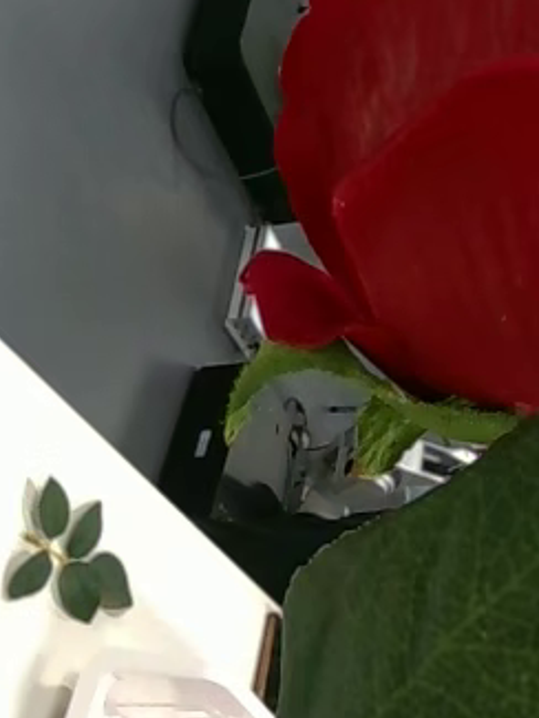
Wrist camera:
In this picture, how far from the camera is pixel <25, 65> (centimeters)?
191.2
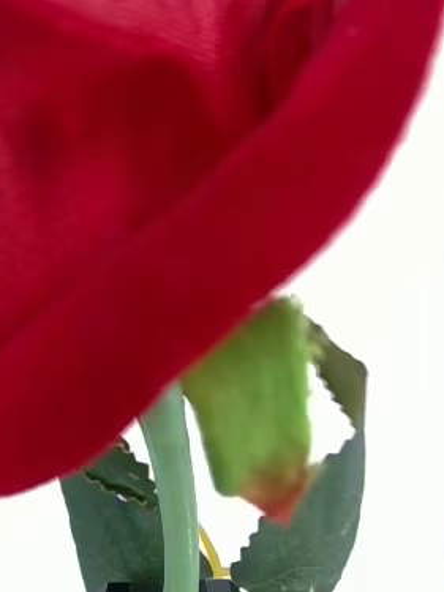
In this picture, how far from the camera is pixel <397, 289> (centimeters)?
25.8
